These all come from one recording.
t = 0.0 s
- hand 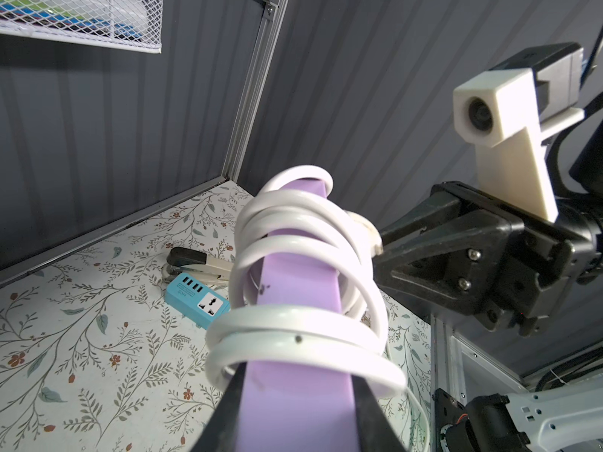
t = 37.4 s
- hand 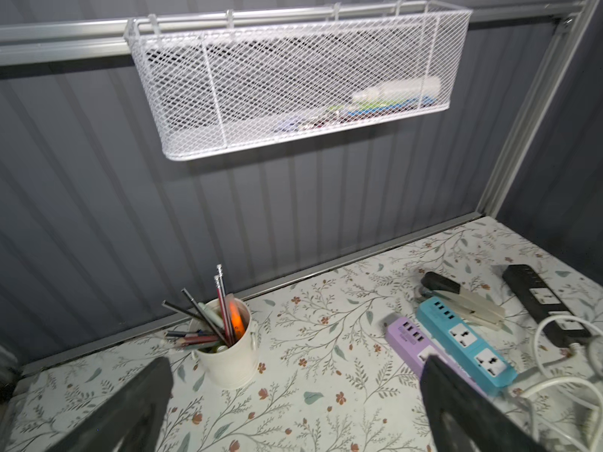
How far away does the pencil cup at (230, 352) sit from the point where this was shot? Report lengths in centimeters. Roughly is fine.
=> 36
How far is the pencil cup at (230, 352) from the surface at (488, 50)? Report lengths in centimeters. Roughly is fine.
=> 68
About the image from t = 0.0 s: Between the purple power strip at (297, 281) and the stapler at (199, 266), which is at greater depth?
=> stapler
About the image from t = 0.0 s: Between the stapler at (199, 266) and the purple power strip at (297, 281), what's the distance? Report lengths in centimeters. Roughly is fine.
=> 42
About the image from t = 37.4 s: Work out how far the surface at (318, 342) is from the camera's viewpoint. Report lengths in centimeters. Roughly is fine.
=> 48
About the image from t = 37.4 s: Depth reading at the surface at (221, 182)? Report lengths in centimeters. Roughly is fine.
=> 44
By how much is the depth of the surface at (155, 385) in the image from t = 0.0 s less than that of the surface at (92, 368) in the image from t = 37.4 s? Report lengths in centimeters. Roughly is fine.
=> 37
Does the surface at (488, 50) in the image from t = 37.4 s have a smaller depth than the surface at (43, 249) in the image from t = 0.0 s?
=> no
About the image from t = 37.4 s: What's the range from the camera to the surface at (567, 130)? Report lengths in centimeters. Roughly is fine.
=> 57
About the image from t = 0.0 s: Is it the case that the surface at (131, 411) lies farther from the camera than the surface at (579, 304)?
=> no
